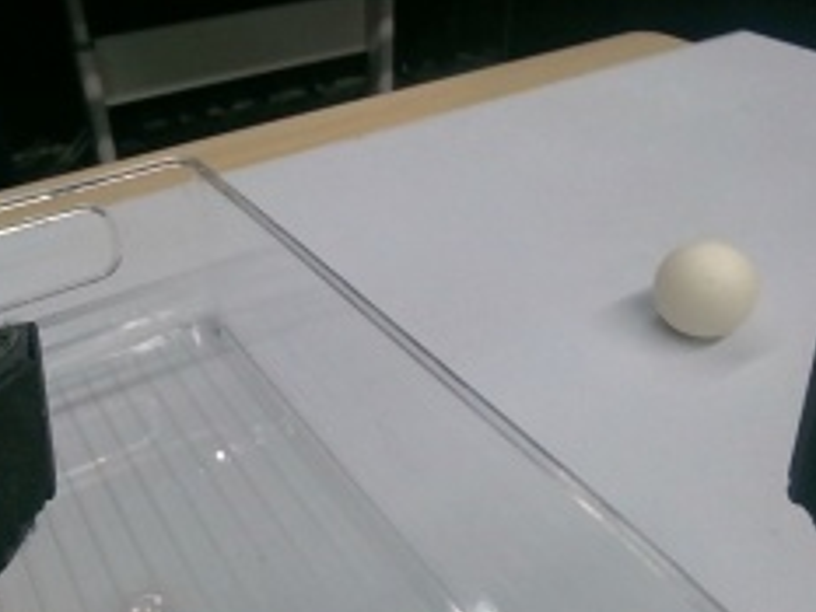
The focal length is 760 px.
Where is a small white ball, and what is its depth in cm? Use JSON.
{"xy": [705, 292], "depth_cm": 29.6}
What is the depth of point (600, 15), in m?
1.373
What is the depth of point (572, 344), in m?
0.318
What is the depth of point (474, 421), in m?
0.179
